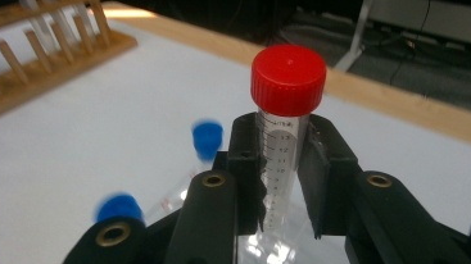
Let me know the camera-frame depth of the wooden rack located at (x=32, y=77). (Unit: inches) I'd say 13.9 in.
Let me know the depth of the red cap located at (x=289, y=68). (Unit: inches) I'd say 2.6 in.
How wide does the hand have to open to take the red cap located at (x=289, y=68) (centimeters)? Close to 1.7 cm.
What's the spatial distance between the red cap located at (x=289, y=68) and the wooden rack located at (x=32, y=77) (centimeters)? Around 41.1 cm.
